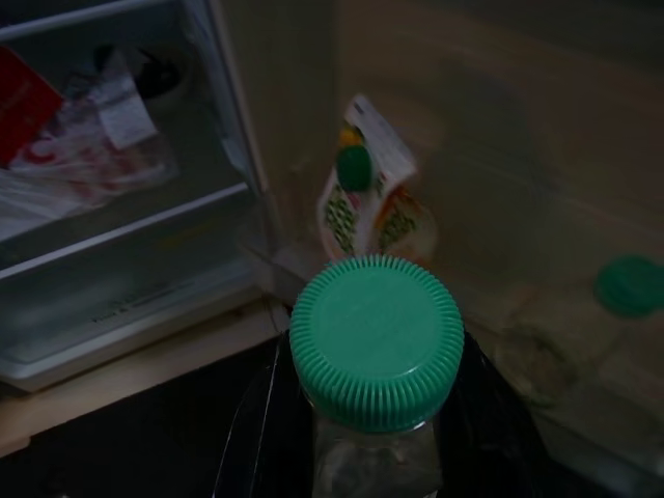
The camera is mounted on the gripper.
Question: Estimate the camera's range to the green cap at pixel (376, 342).
A) 6.9 cm
B) 9.7 cm
Answer: A) 6.9 cm

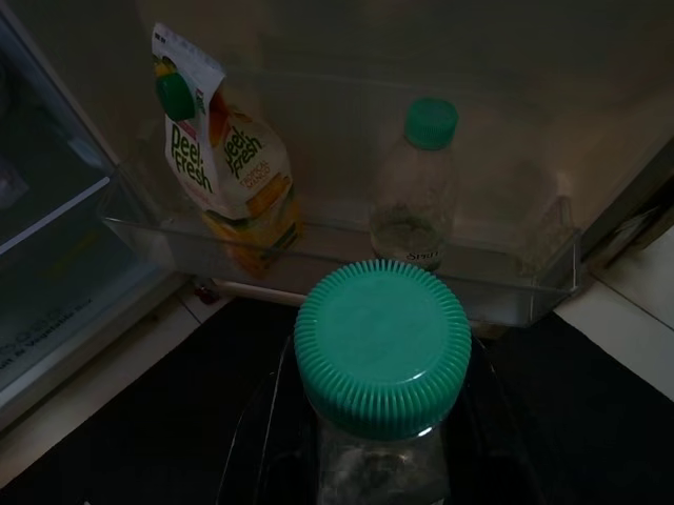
Question: Estimate the camera's range to the spot at pixel (27, 421).
A) 38.4 cm
B) 63.7 cm
Answer: A) 38.4 cm

